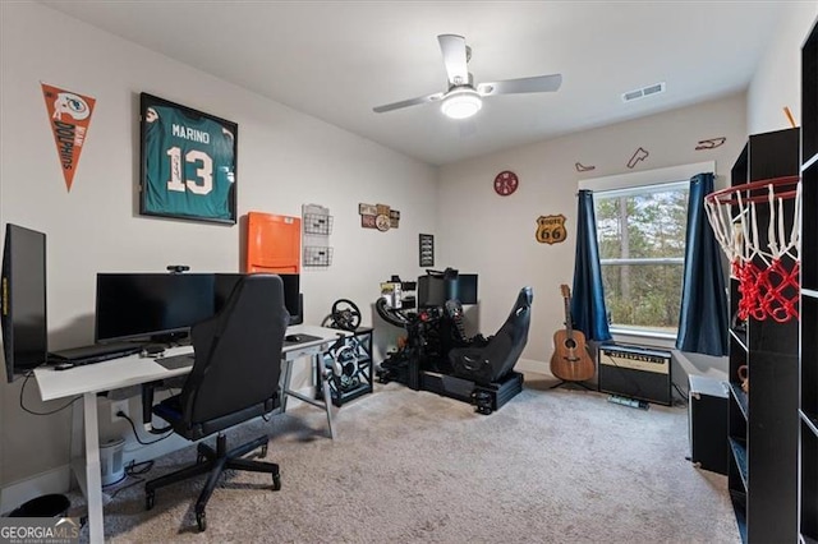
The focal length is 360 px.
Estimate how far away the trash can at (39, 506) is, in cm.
174.9
